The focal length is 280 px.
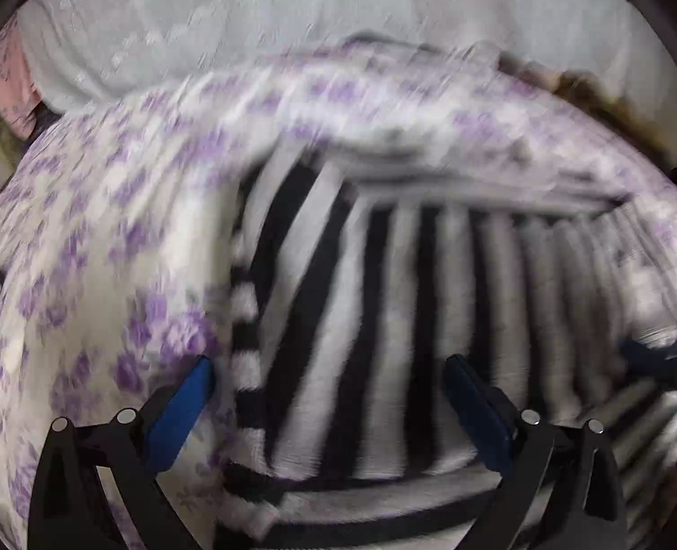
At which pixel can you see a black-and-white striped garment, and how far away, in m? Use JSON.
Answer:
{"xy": [376, 325], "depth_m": 0.113}

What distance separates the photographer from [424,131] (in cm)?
21.2

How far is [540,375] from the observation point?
0.308 feet

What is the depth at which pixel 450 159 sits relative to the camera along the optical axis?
0.614ft

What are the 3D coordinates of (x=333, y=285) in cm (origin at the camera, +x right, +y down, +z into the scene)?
(-0.2, 0.5, 12.0)

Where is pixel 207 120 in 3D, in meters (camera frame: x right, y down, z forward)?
(-0.124, -0.150, 0.213)

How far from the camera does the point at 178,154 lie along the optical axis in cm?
18.4

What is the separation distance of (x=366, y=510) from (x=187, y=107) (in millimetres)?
375

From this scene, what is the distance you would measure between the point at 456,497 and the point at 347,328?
85mm

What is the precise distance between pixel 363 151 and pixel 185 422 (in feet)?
0.635

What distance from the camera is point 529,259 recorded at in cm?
13.1

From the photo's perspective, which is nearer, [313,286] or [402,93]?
[313,286]

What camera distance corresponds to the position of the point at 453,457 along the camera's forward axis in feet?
0.269

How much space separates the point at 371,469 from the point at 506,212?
165 millimetres

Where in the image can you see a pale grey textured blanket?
[241, 42]

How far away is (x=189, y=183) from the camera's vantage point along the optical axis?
0.523ft

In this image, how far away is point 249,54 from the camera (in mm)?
367

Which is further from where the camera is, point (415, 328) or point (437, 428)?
point (415, 328)

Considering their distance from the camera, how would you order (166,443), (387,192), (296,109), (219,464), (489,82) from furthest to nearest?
1. (489,82)
2. (296,109)
3. (387,192)
4. (219,464)
5. (166,443)
